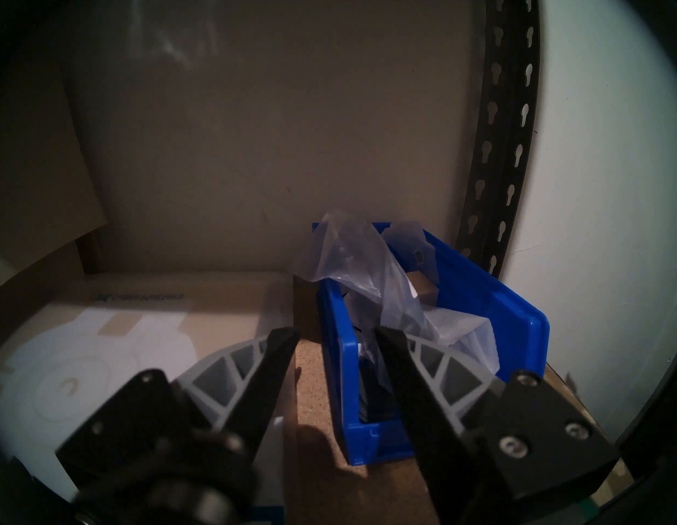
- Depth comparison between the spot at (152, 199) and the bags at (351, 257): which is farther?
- The spot at (152, 199) is farther.
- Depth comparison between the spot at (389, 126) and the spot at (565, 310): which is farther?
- The spot at (565, 310) is farther.
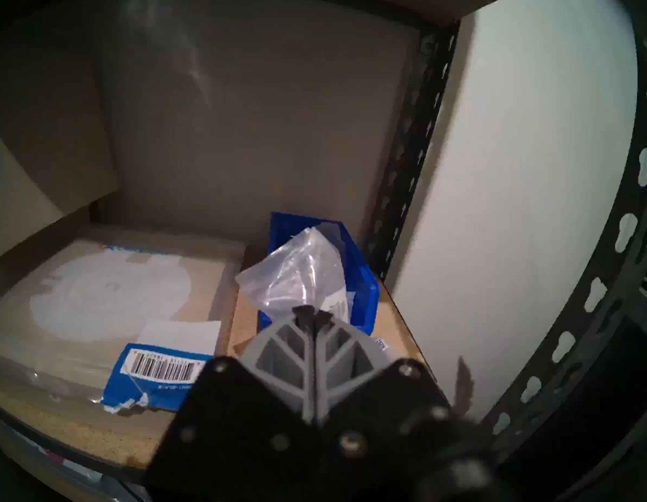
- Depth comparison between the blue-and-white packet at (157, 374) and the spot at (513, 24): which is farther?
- The spot at (513, 24) is farther.
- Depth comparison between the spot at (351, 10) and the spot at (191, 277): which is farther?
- The spot at (351, 10) is farther.
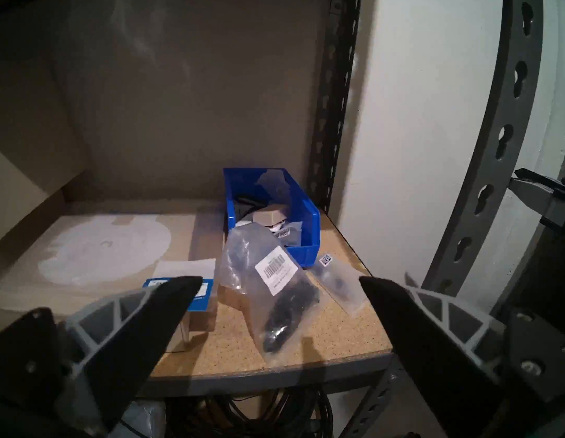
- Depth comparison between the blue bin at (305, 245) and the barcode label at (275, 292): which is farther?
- The blue bin is farther.
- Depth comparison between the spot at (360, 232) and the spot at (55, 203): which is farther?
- The spot at (360, 232) is farther.
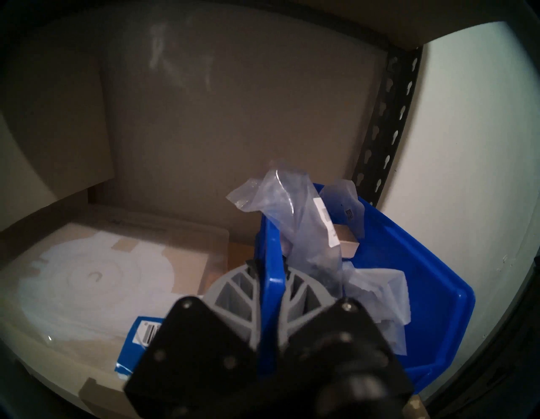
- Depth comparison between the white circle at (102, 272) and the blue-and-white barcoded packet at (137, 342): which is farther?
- The white circle is farther.
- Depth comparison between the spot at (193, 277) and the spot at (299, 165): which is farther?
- The spot at (299, 165) is farther.
